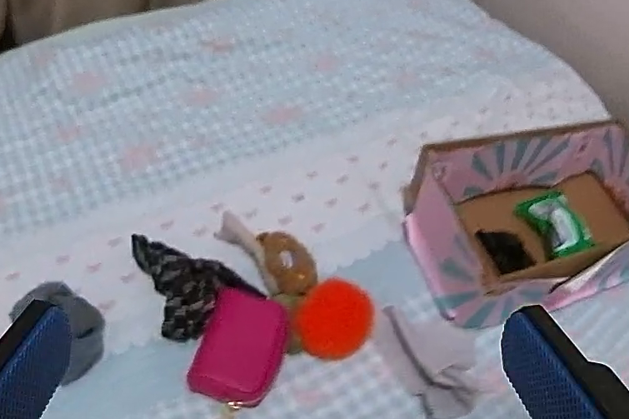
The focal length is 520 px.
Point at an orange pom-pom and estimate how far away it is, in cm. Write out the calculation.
Position in the image: (334, 308)
Opposite edges: (308, 353), (359, 287)
Size in the image = √((359 - 308)² + (353 - 287)²) = 83 px
Physical size ≈ 7.5 cm
Distance = focal length × physical size / size in the image = 520 × 7.5 / 83 = 47.0 cm
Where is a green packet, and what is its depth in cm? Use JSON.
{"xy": [556, 226], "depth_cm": 52.8}
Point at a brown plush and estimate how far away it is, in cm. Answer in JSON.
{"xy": [286, 264], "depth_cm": 48.6}
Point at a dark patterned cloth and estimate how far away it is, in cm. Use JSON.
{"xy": [179, 285], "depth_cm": 46.0}
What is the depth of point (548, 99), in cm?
76.1
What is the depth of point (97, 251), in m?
0.511
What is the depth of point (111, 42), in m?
0.703
